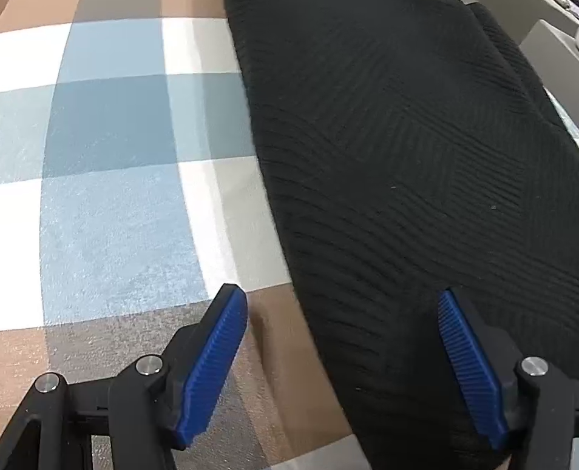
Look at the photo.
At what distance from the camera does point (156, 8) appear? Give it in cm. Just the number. 25
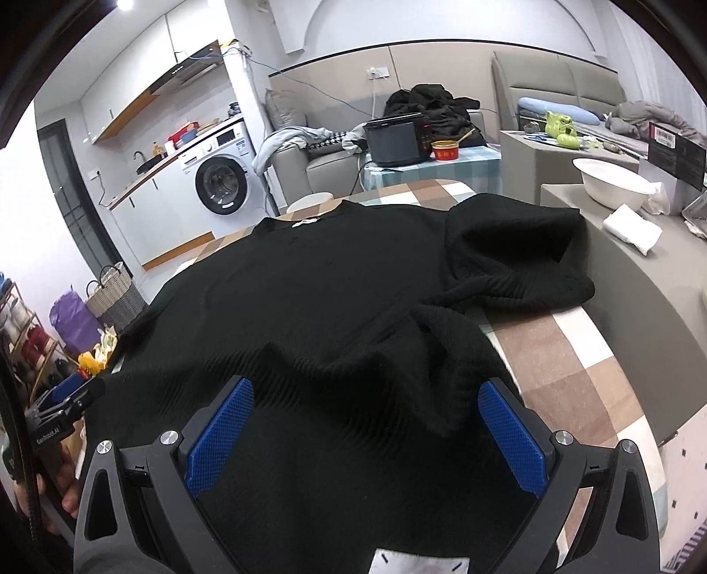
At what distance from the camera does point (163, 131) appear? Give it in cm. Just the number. 195
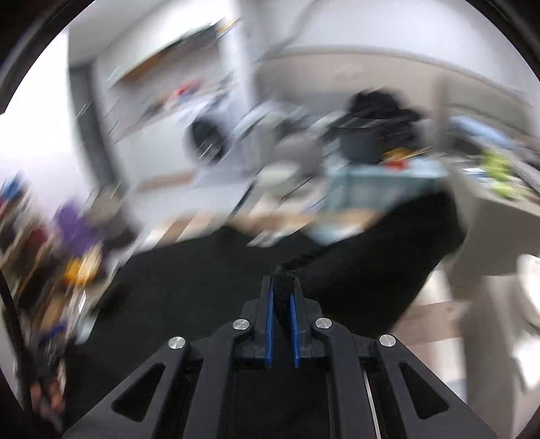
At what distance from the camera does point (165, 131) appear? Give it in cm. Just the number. 212
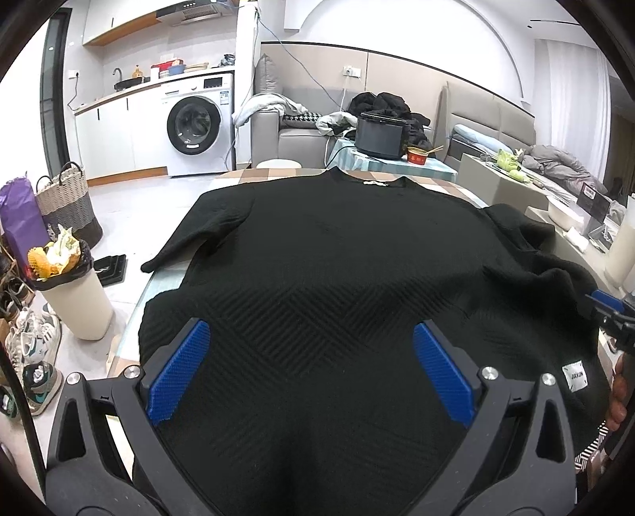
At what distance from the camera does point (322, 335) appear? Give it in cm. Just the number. 22
